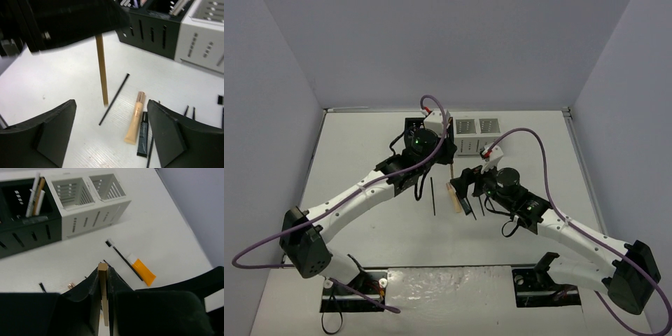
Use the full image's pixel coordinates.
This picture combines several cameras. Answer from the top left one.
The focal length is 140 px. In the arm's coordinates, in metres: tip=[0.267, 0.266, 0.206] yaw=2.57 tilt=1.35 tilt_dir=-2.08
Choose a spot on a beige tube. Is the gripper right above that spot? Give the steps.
Beige tube: pixel (135, 119)
Going straight down, the gripper lands at: (135, 131)
Gap right in the image: about 0.003 m
Gap up in the image: about 0.026 m
Image right, in the arm's axes = (cos(yaw), sin(yaw)) = (cos(2.57), sin(2.57)) = (-0.841, 0.541)
Image up, in the arm's axes = (-sin(yaw), cos(yaw)) = (-0.541, -0.841)
Move = gap right * image right + gap up * image up = 0.003 * (-0.841, 0.541) + 0.026 * (-0.541, -0.841) = (-0.017, -0.020) m
New position = tip + move = (0.267, 0.266) + (-0.017, -0.020) = (0.250, 0.246) m
Distance to move = sqrt((-0.017)^2 + (-0.020)^2) = 0.026 m
Lined up (within 0.02 m)? 0.026 >= 0.02, so no
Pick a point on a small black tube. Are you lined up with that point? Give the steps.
Small black tube: pixel (142, 134)
Going straight down, the gripper lands at: (135, 131)
Gap right in the image: about 0.015 m
Gap up in the image: about -0.009 m
Image right, in the arm's axes = (cos(yaw), sin(yaw)) = (cos(2.57), sin(2.57)) = (-0.841, 0.541)
Image up, in the arm's axes = (-sin(yaw), cos(yaw)) = (-0.541, -0.841)
Move = gap right * image right + gap up * image up = 0.015 * (-0.841, 0.541) + (-0.009) * (-0.541, -0.841) = (-0.008, 0.016) m
New position = tip + move = (0.267, 0.266) + (-0.008, 0.016) = (0.259, 0.282) m
Distance to move = sqrt((-0.008)^2 + 0.016^2) = 0.018 m
Lined up (within 0.02 m)? 0.018 < 0.02, so yes
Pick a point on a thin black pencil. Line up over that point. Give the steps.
Thin black pencil: pixel (116, 95)
Going straight down, the gripper lands at: (135, 131)
Gap right in the image: about -0.046 m
Gap up in the image: about 0.098 m
Image right, in the arm's axes = (cos(yaw), sin(yaw)) = (cos(2.57), sin(2.57)) = (-0.841, 0.541)
Image up, in the arm's axes = (-sin(yaw), cos(yaw)) = (-0.541, -0.841)
Move = gap right * image right + gap up * image up = -0.046 * (-0.841, 0.541) + 0.098 * (-0.541, -0.841) = (-0.014, -0.107) m
New position = tip + move = (0.267, 0.266) + (-0.014, -0.107) = (0.253, 0.159) m
Distance to move = sqrt((-0.014)^2 + (-0.107)^2) = 0.108 m
Lined up already (within 0.02 m)? 0.108 >= 0.02, so no
